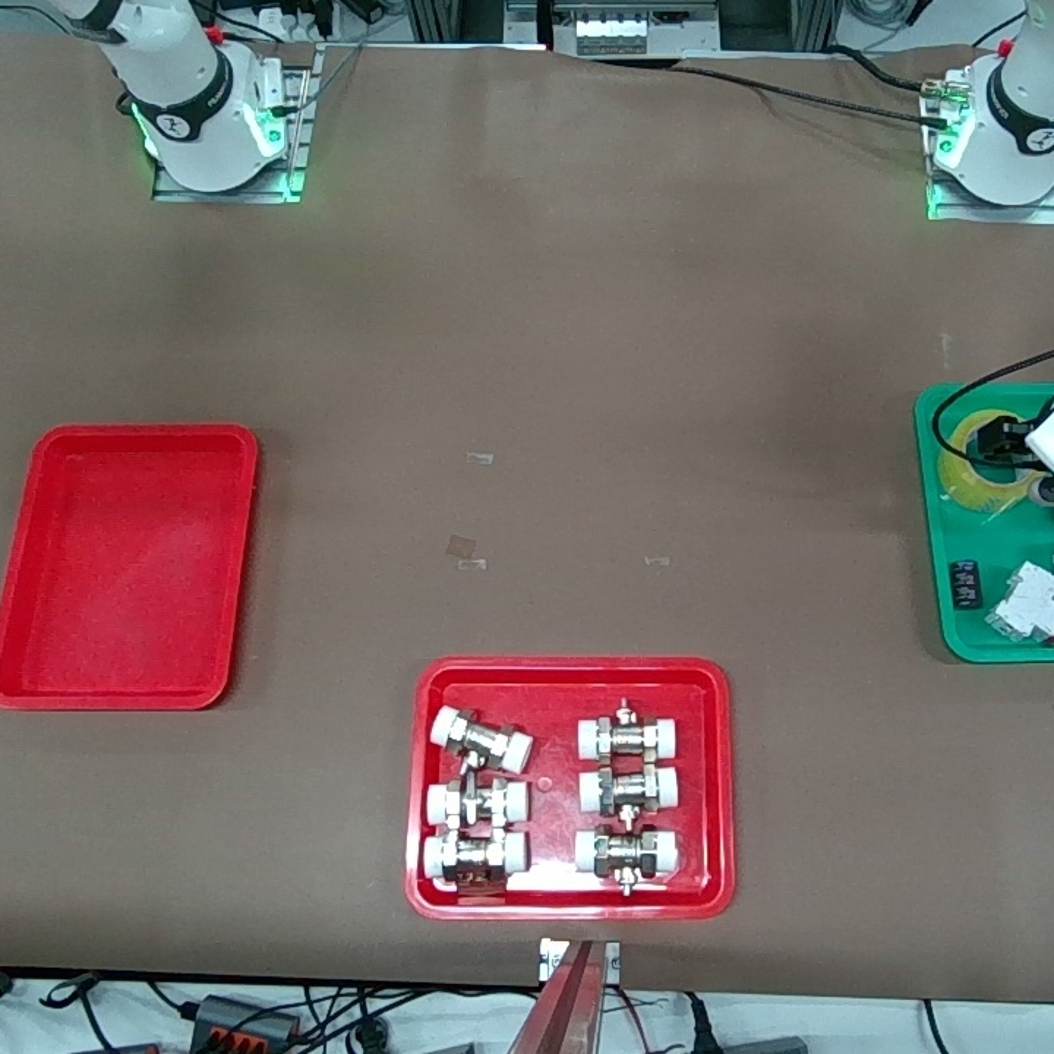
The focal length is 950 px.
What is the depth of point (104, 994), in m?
0.967
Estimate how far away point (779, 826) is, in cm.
101.1
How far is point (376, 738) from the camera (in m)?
1.040
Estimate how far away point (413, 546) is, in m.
1.113
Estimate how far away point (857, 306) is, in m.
1.210
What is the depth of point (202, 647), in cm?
106.4
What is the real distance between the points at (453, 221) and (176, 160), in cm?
35.8
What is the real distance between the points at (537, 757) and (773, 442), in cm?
46.2
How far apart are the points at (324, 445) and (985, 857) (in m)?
0.873
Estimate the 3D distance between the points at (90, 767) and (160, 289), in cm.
60.1
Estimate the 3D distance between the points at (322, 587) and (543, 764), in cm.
32.6
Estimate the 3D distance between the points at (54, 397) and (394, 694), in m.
0.576
